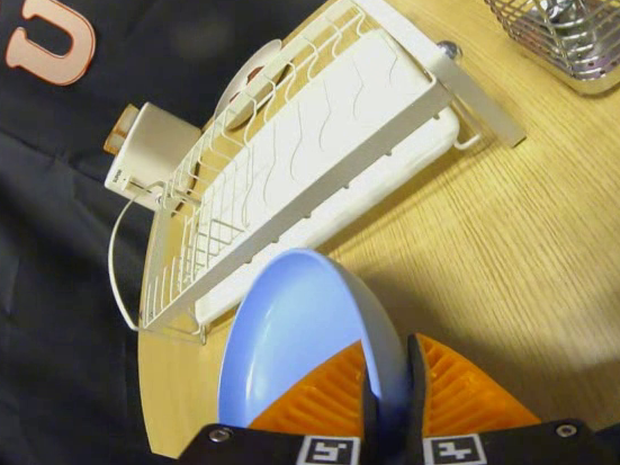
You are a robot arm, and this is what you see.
Camera-to-point at <361, 389> range? Use cm. 11.2 centimetres
Estimate depth: the point at <529, 63>. Use cm. 21.2 centimetres
What is the distance between the point at <529, 63> and the point at <472, 323>, measured point to point? Use cm. 21.9 centimetres
For this image, determine the depth of the point at <188, 298>. Use cm. 30.2 centimetres
closer one? the point at <456, 275> / the point at <415, 189> the point at <456, 275>
Can you tell how far the point at <472, 323> is from the camera? Use cm. 18.1 centimetres
i need the depth for the point at <604, 164>
Use cm. 15.2 centimetres
